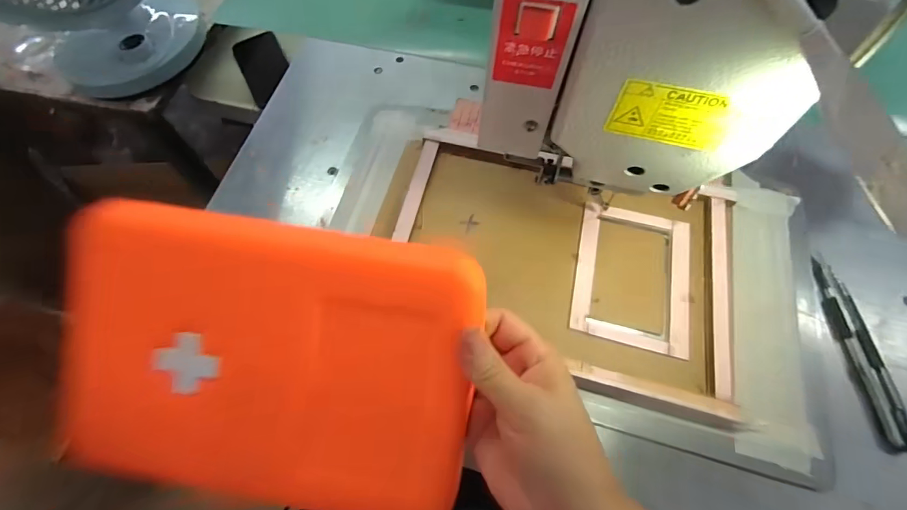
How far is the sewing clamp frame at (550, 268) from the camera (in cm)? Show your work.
Opposite edges: (375, 220), (730, 315)
Actual size ~ 32.9 cm
Size in the image = sqrt((730 - 375)**2 + (315 - 220)**2) = 367 px
Focal length ~ 440 px
Distance from the camera = focal length * actual size / size in the image = 440 * 32.9 / 367 = 39.4 cm
